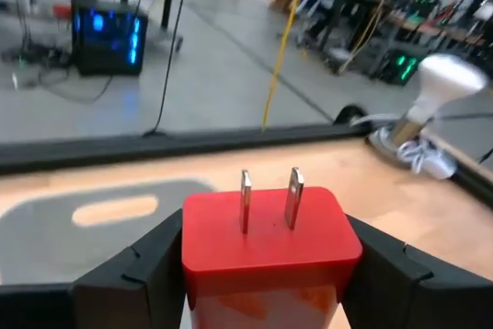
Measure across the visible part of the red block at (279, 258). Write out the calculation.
Real size: about 4.4 cm
Endpoints: (182, 258), (359, 258)
Size in pixels = 359 - 182 = 177 px
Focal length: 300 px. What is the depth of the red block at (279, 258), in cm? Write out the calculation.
Distance from the camera = focal length * real size / size in pixels = 300 * 4.4 / 177 = 7.5 cm
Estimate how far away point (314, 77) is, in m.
3.599
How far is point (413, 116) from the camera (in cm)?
50.2
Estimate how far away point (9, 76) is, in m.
1.899
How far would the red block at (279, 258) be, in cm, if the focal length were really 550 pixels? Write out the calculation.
Distance from the camera = focal length * real size / size in pixels = 550 * 4.4 / 177 = 13.7 cm
